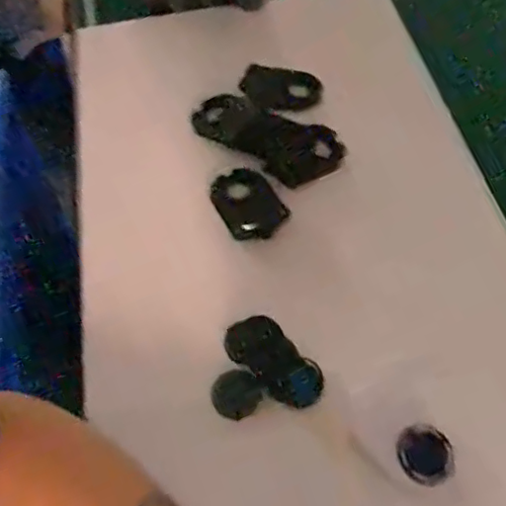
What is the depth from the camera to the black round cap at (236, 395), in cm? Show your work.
Edge pixels: (210, 395), (263, 395)
True size across the view: about 4.1 cm
Size in pixels = 263 - 210 = 53 px
Focal length: about 600 px
Distance = focal length * true size / size in pixels = 600 * 4.1 / 53 = 46.4 cm
